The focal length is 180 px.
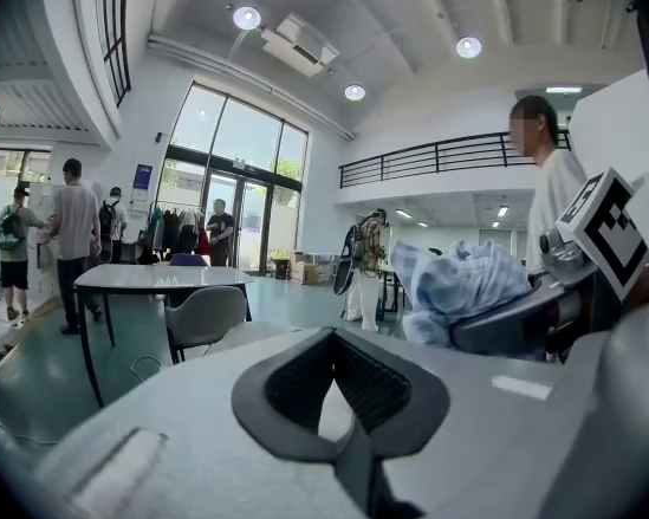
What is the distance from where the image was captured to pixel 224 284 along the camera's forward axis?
3.341 feet

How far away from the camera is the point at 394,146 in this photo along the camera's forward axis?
3906mm

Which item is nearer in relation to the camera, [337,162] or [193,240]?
[193,240]

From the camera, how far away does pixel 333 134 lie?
4.915 metres

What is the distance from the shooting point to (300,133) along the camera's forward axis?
4547 millimetres

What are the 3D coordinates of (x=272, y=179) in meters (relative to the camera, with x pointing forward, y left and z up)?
(4.187, 1.338, 2.033)

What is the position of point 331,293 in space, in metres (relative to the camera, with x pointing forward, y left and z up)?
(3.616, -0.142, -0.699)

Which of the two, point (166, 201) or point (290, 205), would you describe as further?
point (290, 205)

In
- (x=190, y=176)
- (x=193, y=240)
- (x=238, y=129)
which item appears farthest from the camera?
(x=238, y=129)

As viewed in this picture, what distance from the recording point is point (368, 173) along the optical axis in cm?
457.9

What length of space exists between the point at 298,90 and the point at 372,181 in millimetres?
3290

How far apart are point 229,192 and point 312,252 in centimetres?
261.5

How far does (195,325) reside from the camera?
73.9cm

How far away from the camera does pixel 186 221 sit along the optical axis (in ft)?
8.777

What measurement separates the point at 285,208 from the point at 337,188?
6.019 feet

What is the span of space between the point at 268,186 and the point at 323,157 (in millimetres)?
1918

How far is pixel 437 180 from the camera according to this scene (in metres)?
3.089
